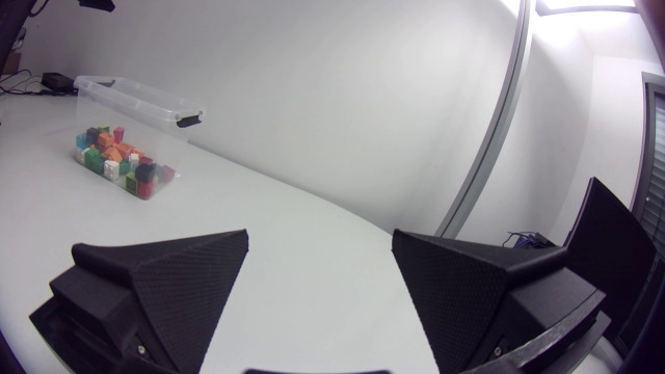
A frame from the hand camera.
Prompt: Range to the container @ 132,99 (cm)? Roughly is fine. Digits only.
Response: 27

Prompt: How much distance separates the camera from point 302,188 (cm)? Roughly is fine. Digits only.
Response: 83

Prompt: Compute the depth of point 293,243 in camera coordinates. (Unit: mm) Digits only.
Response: 468

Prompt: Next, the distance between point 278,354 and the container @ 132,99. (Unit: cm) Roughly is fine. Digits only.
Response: 42

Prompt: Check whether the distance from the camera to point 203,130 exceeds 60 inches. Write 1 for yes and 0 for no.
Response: 0

